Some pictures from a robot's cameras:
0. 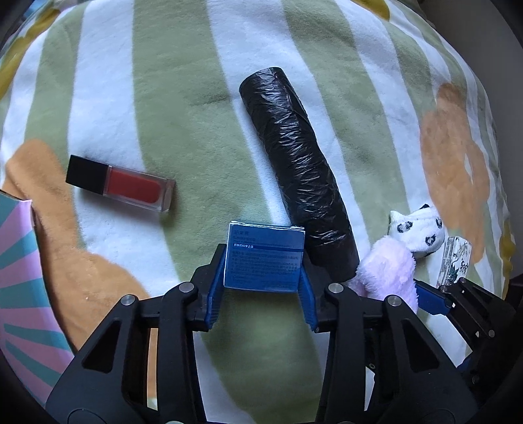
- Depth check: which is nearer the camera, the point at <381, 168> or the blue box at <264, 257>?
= blue box at <264, 257>
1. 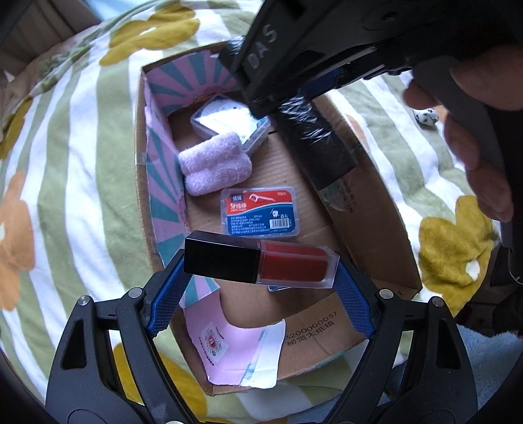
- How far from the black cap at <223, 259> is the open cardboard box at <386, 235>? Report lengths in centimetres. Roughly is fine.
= 14
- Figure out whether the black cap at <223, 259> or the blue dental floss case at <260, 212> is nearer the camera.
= black cap
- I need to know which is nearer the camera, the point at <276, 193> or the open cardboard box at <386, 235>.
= open cardboard box at <386, 235>
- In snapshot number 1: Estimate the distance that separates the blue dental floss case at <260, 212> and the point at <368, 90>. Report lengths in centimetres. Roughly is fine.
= 33
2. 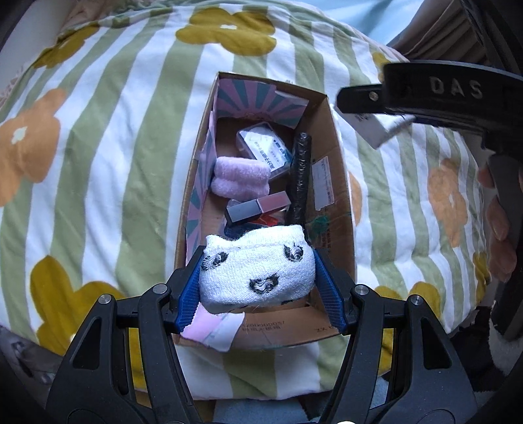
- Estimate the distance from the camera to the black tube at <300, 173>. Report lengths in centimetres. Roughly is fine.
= 28
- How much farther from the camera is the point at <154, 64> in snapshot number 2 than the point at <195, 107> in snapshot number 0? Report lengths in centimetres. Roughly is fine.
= 18
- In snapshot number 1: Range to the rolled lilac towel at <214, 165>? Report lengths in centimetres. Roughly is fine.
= 21
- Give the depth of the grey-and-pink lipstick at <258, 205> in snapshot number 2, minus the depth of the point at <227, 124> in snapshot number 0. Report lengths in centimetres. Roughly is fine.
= 12
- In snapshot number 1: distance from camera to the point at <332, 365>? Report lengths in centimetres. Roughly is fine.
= 19
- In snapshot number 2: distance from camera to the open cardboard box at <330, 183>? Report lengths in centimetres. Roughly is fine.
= 25
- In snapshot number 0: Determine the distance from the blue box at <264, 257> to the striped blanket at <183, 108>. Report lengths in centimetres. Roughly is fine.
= 11
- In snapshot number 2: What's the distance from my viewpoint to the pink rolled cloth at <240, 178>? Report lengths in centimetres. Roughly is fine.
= 27
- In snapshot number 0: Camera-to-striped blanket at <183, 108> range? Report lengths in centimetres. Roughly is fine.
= 12
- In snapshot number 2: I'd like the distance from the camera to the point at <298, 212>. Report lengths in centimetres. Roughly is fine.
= 27
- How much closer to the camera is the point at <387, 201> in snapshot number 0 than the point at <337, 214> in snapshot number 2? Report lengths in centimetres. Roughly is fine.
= 8
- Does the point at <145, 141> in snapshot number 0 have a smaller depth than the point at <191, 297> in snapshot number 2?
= Nope
